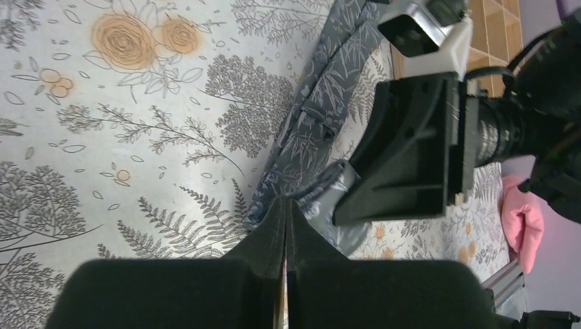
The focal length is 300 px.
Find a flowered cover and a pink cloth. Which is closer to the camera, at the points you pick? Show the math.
Flowered cover: at (148, 83), depth ~ 21.1 cm
Pink cloth: at (521, 216), depth ~ 60.5 cm
Compare the depths: 21.1 < 60.5
Answer: flowered cover
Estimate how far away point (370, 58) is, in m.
0.377
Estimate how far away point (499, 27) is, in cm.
56.7
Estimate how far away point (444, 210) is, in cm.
20.8
